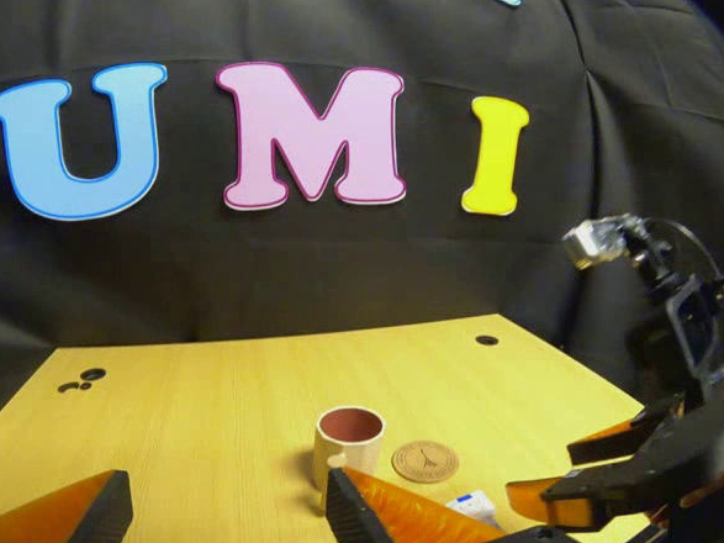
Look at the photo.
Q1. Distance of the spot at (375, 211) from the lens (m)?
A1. around 0.755 metres

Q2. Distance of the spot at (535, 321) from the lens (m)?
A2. around 1.025 metres

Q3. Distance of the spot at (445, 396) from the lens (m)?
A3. around 0.621 metres

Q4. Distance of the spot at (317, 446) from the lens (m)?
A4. around 0.394 metres

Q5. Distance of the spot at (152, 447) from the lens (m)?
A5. around 0.422 metres

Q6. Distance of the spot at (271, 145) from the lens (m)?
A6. around 0.643 metres

